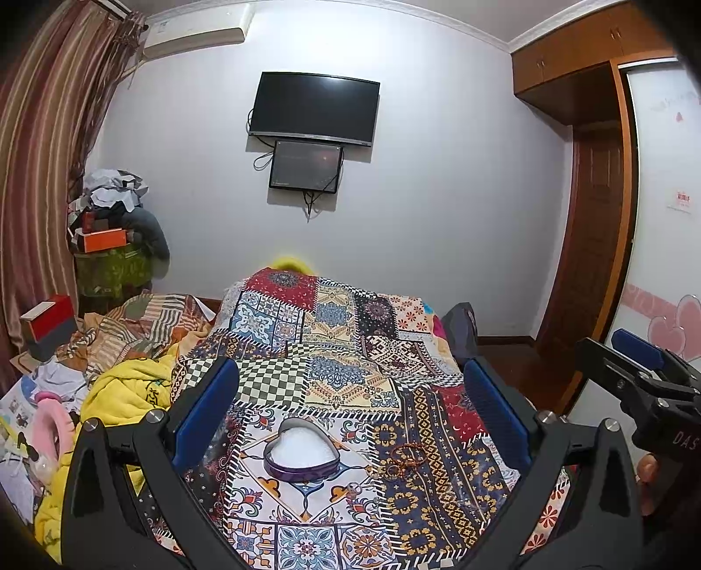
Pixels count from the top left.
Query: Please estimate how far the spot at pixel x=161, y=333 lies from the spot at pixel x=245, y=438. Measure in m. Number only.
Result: 0.76
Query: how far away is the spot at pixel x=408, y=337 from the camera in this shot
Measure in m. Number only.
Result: 0.88
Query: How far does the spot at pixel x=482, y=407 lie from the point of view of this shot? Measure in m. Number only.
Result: 0.09
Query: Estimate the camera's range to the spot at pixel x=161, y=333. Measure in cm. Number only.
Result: 83
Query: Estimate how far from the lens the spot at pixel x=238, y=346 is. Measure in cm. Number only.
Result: 64
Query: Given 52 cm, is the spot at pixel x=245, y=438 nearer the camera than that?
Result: Yes.
